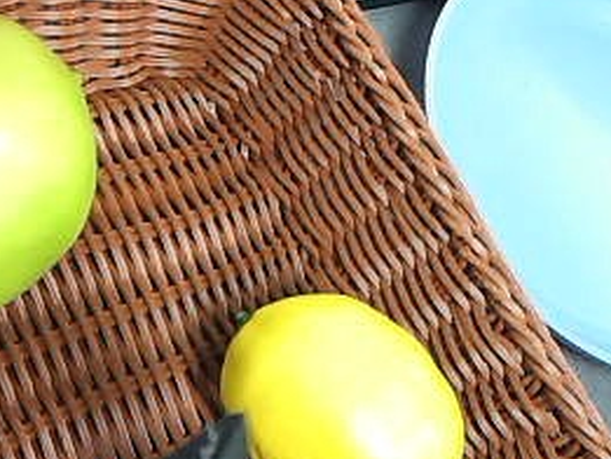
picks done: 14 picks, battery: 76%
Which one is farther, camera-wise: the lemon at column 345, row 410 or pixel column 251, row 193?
pixel column 251, row 193
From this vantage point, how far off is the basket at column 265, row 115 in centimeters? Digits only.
37
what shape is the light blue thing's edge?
curved, looks round
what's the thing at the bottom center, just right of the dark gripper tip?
a yellow lemon
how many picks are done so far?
14 picks are done so far.
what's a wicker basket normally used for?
It's used for holding or carrying things.
